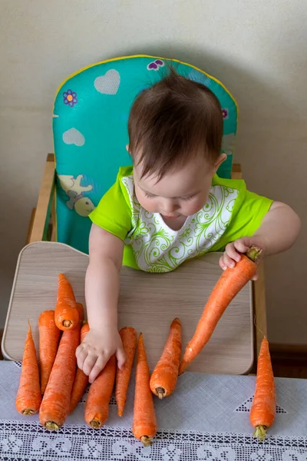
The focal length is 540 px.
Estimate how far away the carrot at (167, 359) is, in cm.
86.2
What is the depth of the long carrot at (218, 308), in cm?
90.5
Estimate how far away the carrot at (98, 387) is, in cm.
81.3
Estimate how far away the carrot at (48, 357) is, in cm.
89.6
